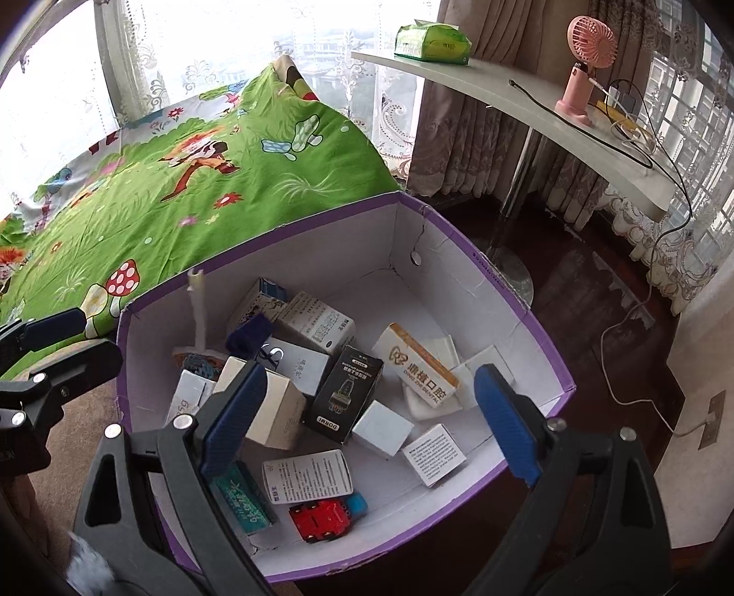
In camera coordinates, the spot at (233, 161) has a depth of 0.34 meters.
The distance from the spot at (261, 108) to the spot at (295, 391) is 0.45 meters.
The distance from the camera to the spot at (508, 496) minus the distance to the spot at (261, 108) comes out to 0.25 meters.
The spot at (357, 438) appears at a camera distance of 0.21 meters.
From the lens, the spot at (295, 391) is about 0.19 meters away.
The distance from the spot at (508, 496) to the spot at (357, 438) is 0.83 meters.
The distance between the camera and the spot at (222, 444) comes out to 0.07 meters.
